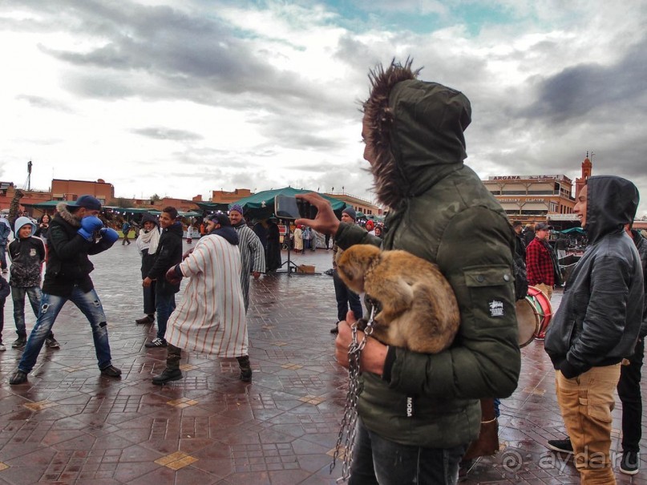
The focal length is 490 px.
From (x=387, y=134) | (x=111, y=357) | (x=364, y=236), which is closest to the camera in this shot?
(x=387, y=134)

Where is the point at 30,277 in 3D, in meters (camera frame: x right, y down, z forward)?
(-4.10, 0.49, 6.84)

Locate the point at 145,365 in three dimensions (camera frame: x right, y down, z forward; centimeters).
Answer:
(-215, 149, 591)

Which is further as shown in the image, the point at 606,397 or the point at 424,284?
the point at 606,397

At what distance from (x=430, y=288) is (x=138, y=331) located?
23.5 ft

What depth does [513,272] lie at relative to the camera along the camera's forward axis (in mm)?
1500

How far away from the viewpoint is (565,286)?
10.9 ft

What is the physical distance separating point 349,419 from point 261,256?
636 centimetres

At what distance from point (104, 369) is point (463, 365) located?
5.04 meters

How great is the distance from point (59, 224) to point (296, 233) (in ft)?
77.1

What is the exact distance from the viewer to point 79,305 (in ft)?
18.1

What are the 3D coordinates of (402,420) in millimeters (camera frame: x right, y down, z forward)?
(246, 557, 1526)

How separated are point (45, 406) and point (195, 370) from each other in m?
1.65

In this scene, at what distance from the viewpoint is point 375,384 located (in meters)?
1.61

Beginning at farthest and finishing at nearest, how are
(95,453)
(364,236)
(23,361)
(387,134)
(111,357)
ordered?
(111,357)
(23,361)
(95,453)
(364,236)
(387,134)

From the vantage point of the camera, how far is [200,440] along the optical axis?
156 inches

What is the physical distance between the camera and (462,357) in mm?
1390

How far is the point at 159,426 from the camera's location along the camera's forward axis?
4.19 meters

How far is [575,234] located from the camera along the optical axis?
45312mm

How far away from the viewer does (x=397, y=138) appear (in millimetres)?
1624

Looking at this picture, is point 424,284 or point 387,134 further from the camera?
point 387,134

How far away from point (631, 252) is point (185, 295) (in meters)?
4.23

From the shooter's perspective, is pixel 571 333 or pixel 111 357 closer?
pixel 571 333
